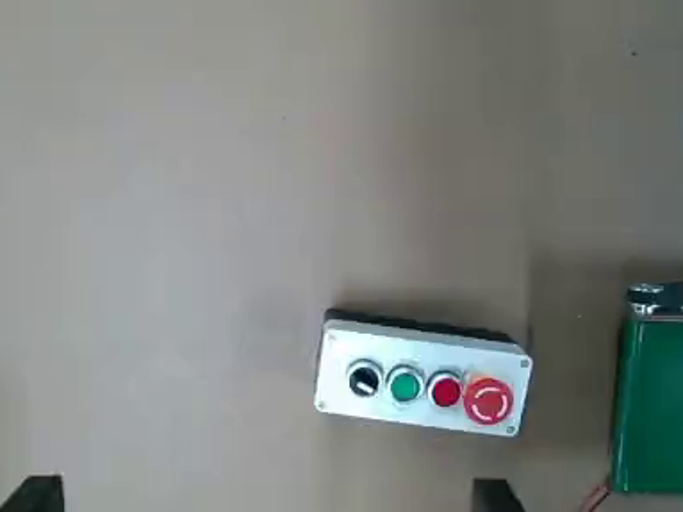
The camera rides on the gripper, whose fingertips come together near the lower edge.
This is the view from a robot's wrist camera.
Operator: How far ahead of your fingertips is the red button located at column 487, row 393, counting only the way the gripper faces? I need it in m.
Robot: 0.38 meters.
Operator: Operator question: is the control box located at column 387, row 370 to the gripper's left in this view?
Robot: No.
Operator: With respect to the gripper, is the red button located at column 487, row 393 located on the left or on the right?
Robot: Right.
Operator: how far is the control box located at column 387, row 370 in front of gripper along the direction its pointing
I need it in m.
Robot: 0.40 meters.
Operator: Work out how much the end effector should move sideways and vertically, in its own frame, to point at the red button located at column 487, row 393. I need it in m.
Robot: 0.14 meters right; 0.10 meters down.
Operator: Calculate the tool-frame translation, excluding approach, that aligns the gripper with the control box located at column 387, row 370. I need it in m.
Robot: 0.06 meters right; 0.08 meters down.
